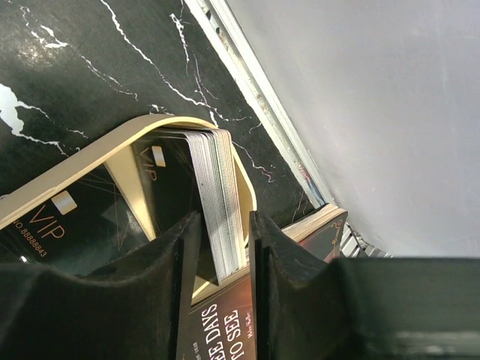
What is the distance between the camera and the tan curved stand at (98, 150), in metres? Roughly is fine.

0.14

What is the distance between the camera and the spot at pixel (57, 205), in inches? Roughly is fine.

6

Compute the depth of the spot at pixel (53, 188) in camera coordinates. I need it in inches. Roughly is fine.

5

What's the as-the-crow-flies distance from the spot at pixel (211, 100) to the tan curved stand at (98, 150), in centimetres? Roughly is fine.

9

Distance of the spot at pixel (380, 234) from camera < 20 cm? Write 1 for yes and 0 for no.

0

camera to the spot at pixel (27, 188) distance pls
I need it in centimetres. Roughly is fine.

14

